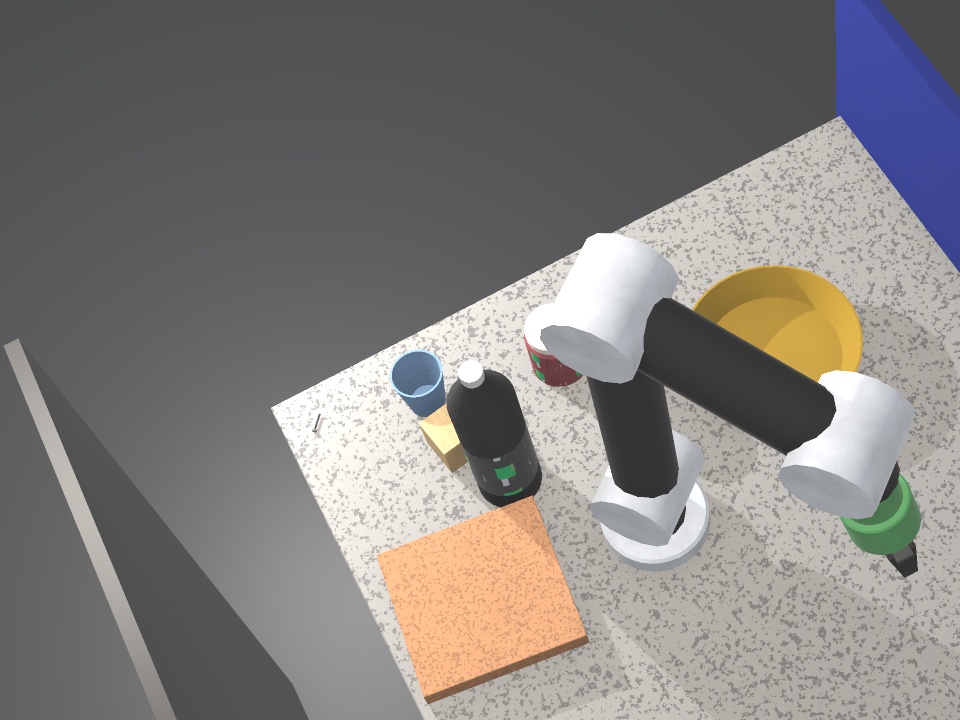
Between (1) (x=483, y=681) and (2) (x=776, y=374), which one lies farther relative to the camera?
(1) (x=483, y=681)

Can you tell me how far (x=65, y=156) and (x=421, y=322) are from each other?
36.98 inches

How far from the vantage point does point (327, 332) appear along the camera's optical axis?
3.787 metres

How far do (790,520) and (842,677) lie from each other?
0.220m

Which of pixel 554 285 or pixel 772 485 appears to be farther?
pixel 554 285

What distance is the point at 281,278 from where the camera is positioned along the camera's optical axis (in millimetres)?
3867

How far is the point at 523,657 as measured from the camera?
2.387m

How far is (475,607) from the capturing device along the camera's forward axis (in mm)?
2430

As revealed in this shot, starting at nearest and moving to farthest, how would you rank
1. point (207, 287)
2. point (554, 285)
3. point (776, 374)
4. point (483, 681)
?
point (776, 374), point (483, 681), point (554, 285), point (207, 287)

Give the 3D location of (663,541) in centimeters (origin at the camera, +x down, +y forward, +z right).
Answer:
(22.6, 234.9, 22.9)

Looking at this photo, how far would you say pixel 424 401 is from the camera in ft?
8.363

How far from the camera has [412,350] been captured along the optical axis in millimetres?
2565

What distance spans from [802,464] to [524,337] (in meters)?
0.672

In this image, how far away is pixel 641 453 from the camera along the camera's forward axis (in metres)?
2.198

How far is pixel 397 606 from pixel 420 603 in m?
0.031

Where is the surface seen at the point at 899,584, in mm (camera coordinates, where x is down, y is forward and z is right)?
(284, 2380, 530)

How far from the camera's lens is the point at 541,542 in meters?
2.457

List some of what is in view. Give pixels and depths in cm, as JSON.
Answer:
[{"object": "bottle", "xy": [493, 435], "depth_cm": 233.1}, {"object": "box", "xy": [481, 600], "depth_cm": 243.3}]
